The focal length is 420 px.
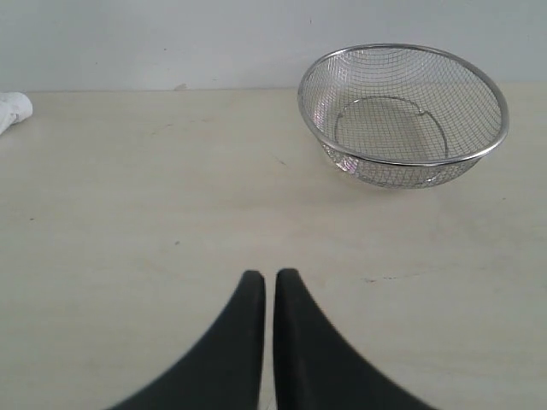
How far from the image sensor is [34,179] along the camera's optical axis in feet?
1.640

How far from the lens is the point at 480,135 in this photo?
1.451ft

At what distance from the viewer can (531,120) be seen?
538 mm

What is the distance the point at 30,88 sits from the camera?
722 millimetres

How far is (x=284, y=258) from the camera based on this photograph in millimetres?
369

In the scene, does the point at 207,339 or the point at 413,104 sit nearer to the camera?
the point at 207,339

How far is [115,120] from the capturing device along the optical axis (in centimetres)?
61.5

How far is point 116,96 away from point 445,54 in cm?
50.1

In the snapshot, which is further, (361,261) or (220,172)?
(220,172)

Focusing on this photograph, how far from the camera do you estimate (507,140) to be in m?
0.502

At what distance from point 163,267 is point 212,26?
15.66 inches

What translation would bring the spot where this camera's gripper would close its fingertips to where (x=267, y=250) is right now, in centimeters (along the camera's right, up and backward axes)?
(-0.3, -2.5, -25.7)

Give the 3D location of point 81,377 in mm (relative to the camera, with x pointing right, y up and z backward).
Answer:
(-130, -130, -291)

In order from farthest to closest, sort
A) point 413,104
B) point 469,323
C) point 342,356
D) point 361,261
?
point 413,104 > point 361,261 > point 469,323 > point 342,356

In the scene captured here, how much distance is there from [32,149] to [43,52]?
210mm

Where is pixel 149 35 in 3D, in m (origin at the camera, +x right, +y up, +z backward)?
(-0.184, 0.230, -0.641)

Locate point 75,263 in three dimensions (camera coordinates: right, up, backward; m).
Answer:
(-0.176, -0.068, -0.382)

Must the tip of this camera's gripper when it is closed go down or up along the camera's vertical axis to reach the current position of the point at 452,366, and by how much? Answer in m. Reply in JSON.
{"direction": "down", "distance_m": 0.086}

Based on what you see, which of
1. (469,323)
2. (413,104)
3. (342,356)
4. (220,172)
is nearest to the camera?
(342,356)

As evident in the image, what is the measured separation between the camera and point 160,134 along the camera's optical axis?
1.873 ft

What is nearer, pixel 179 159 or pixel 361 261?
pixel 361 261

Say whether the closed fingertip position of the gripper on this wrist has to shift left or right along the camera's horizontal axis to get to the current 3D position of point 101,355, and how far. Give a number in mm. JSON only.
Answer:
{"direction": "left", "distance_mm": 121}

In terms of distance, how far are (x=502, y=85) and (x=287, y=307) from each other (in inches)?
25.75

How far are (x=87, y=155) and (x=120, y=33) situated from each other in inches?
8.75

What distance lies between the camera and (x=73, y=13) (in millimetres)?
633

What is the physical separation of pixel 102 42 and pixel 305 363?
691 millimetres

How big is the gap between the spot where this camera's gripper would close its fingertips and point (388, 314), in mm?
223
